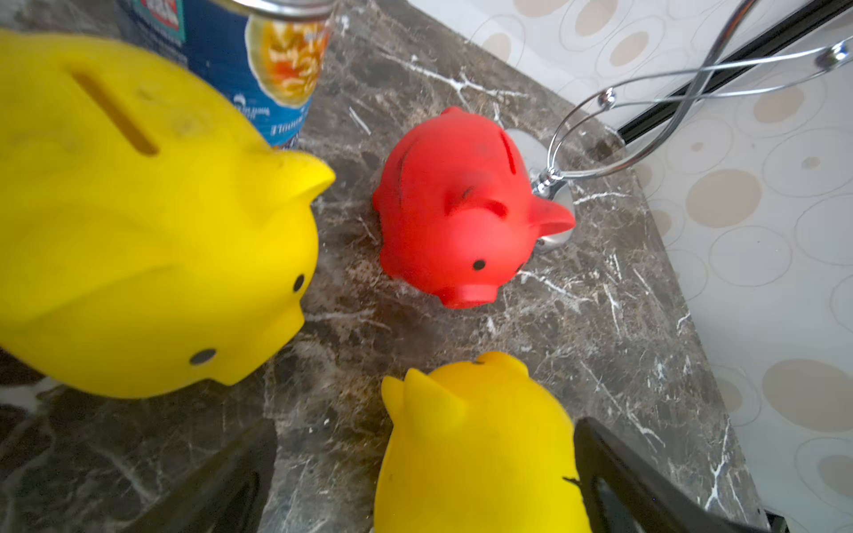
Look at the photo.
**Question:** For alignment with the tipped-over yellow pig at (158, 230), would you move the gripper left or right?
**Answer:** Left

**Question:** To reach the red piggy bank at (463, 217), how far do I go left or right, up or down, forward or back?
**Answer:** 2.1 centimetres to the right, 3.9 centimetres up, 8.8 centimetres forward

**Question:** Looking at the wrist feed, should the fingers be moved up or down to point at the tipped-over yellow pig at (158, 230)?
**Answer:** Up

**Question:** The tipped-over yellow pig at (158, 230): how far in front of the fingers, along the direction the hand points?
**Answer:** 0.8 centimetres

